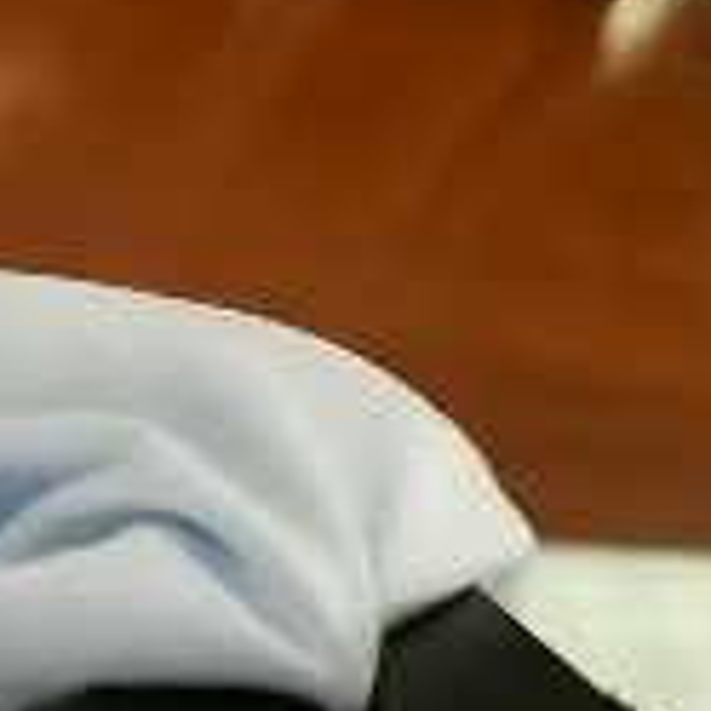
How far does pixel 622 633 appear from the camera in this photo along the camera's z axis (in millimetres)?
819

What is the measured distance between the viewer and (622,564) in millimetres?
851

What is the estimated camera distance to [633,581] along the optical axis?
0.849 metres

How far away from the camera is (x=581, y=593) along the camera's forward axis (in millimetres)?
820

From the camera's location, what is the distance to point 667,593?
85.8cm
